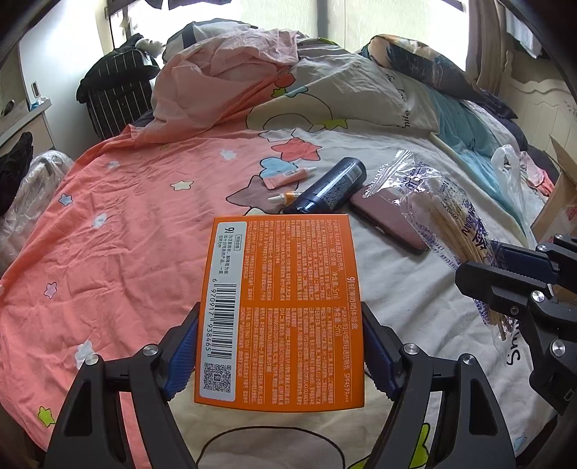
how far away is the point at 405,330 from the camera in this shot
Use centimetres. Tell me briefly.
Estimated at 15.4 cm.
how far away is the point at 330,350 from the camera in this shot
Use centimetres. Tell me briefly.
Estimated at 8.5 cm.
how far away is the point at 298,292 from the camera in this shot
Use centimetres. Tell me briefly.
Estimated at 9.8 cm.
how far away is the point at 242,196 from the camera in this shot
Use centimetres. Tell me briefly.
Estimated at 26.7 cm.
